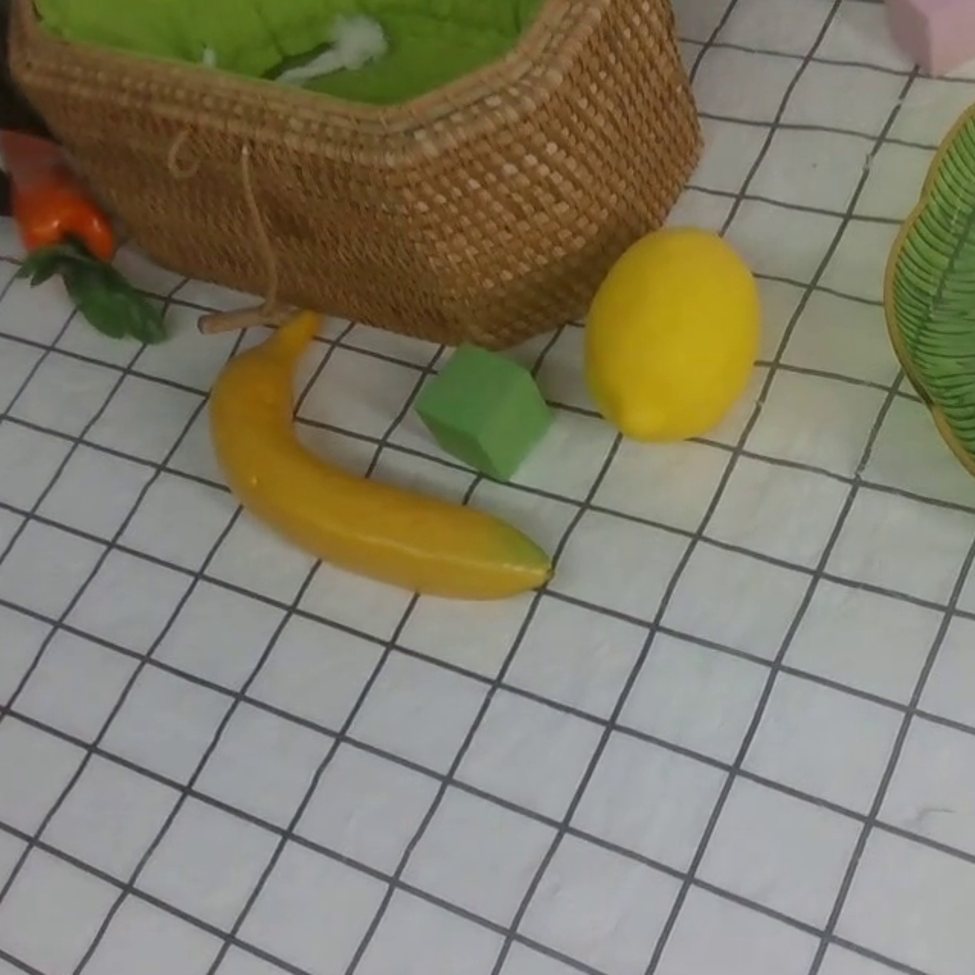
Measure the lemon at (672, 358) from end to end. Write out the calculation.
Actual size ≈ 7.9 cm
Endpoints: (672, 228), (672, 440)
Size in pixels = 440 - 228 = 212 px
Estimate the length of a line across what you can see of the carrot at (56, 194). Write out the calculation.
Actual size ≈ 3.4 cm
Endpoints: (13, 216), (82, 182)
Size in pixels = √((82 - 13)² + (216 - 182)²) = 77 px
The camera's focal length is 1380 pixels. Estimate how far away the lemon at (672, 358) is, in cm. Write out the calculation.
Distance from the camera = focal length × actual size / size in pixels = 1380 × 7.9 / 212 = 51.4 cm
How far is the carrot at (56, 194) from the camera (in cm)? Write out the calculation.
Distance from the camera = focal length × actual size / size in pixels = 1380 × 3.4 / 77 = 60.9 cm
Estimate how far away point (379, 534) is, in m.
0.531
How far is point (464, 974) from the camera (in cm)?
46.9
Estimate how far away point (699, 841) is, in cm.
46.9
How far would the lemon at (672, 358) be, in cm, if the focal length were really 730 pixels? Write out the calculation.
Distance from the camera = focal length × actual size / size in pixels = 730 × 7.9 / 212 = 27.2 cm
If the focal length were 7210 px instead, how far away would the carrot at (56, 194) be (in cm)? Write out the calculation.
Distance from the camera = focal length × actual size / size in pixels = 7210 × 3.4 / 77 = 318.4 cm
